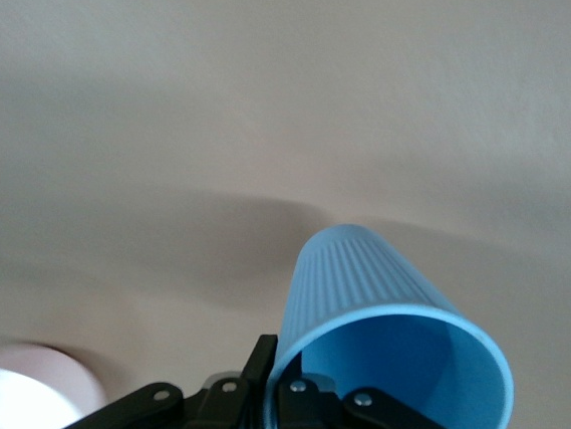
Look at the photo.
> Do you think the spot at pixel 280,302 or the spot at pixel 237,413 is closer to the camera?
the spot at pixel 237,413
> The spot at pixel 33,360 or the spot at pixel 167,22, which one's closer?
the spot at pixel 167,22
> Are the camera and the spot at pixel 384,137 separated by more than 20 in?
no
